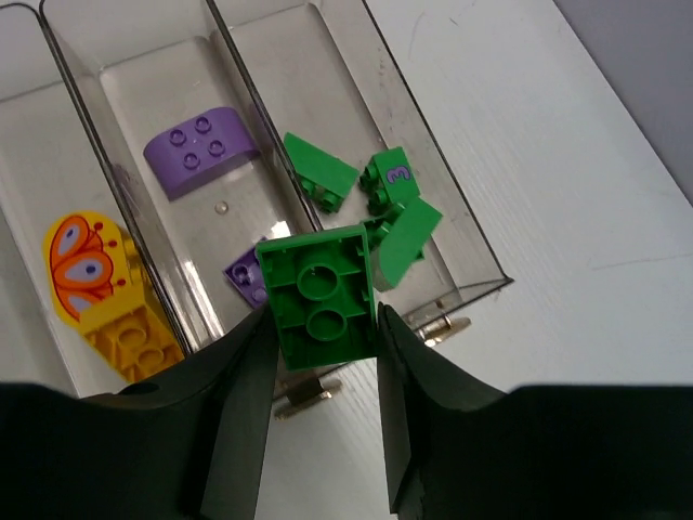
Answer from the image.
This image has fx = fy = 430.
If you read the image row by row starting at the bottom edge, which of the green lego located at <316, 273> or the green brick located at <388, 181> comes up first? the green lego
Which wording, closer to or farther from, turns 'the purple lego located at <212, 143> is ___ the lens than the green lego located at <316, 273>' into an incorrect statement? closer to
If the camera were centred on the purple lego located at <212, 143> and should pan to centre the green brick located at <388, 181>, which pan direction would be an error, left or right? left
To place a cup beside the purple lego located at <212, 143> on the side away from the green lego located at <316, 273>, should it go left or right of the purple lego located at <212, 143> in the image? left
